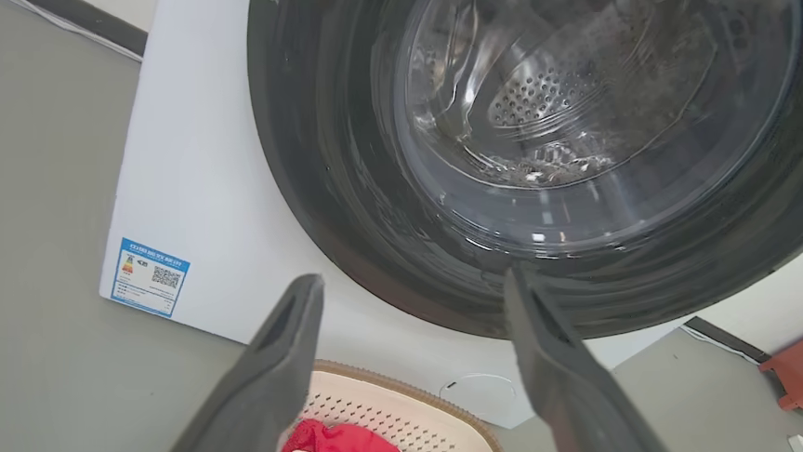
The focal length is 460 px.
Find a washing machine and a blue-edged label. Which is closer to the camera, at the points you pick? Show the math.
Washing machine: at (597, 89), depth ≈ 39.1 cm
Blue-edged label: at (151, 272), depth ≈ 52.3 cm
Depths: 39.1 < 52.3
Closer: washing machine
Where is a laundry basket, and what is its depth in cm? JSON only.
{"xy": [436, 433], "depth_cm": 52.8}
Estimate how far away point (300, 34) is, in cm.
30.7
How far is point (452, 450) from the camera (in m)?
0.528
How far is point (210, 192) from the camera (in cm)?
44.2
